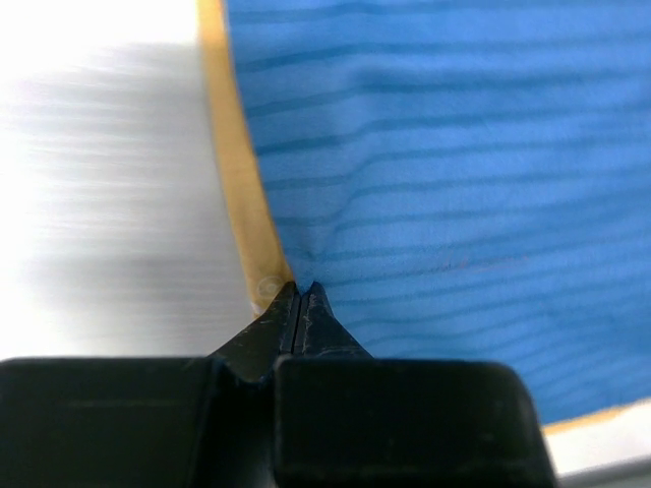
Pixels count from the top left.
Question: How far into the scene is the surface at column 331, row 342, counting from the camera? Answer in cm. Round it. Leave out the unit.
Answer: 9

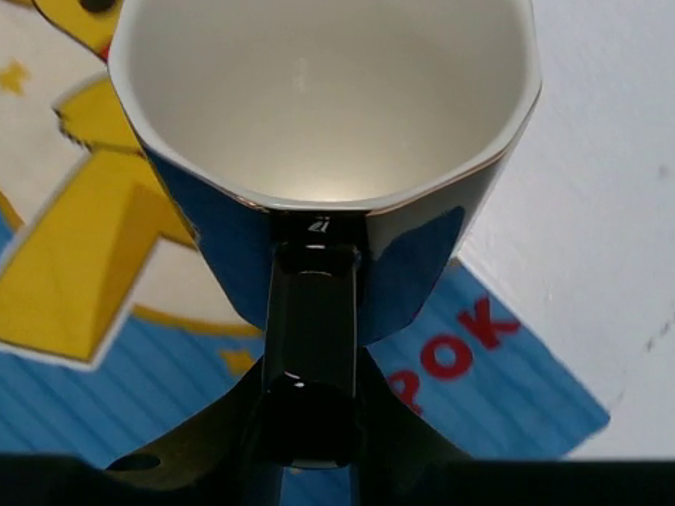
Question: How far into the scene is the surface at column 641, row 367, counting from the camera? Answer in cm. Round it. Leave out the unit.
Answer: 23

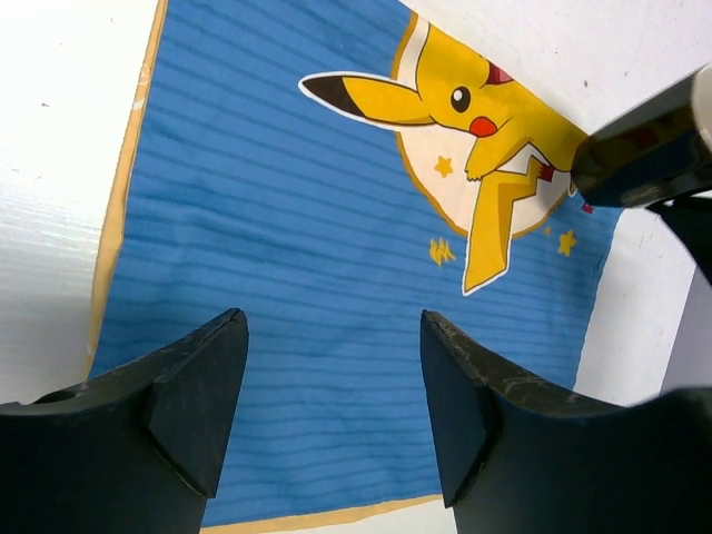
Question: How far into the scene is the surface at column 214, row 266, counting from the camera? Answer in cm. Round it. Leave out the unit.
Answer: 25

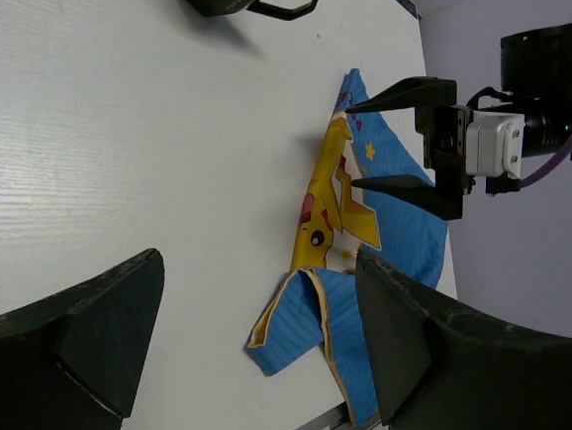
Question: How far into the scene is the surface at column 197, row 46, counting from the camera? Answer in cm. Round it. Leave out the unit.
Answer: 37

